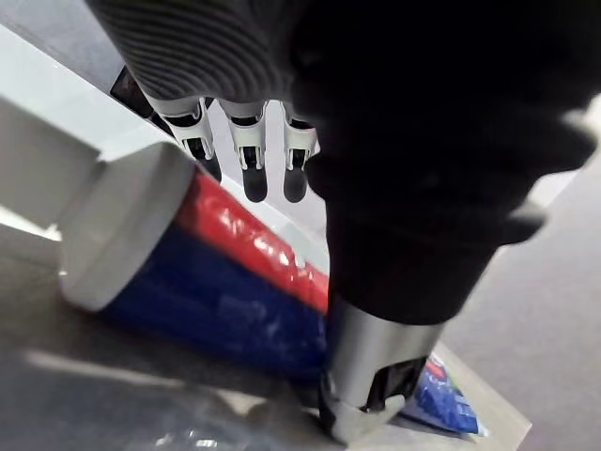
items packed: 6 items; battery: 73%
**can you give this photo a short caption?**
a robot hand reaches over a red and blue tube with a white cap.

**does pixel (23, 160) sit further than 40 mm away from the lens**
yes

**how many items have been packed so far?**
6 items

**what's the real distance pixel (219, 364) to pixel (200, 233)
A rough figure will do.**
~35 mm

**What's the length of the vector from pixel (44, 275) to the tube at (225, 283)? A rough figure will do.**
~36 mm

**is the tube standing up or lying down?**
lying down on its side

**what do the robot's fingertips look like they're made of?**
the far ones look like black rubber or soft plastic on pale, hard finger segments.

